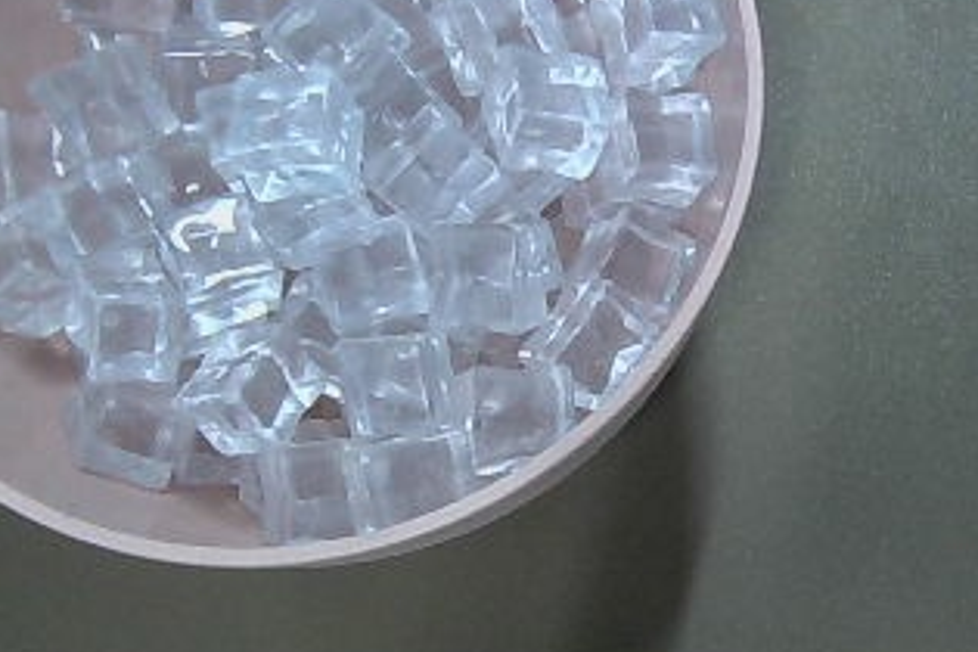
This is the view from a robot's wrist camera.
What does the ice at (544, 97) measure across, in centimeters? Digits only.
3.0
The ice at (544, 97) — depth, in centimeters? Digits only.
33.3
